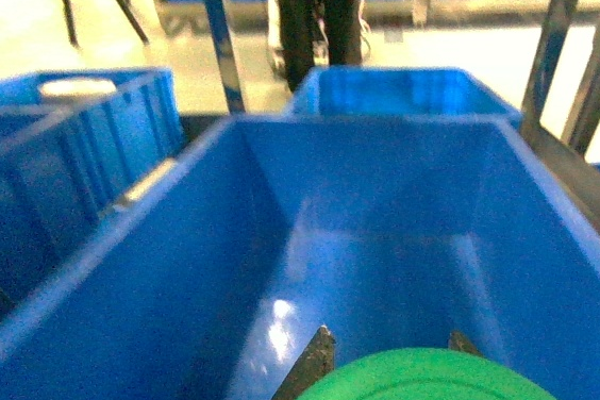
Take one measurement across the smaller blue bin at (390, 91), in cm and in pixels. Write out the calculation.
Real size: about 35.2 cm
Opposite edges: (299, 87), (500, 98)
Apparent size = sqrt((500 - 299)^2 + (98 - 87)^2) = 201 px
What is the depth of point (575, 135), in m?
0.921
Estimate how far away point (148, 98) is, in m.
0.853
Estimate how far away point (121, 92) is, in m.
0.756
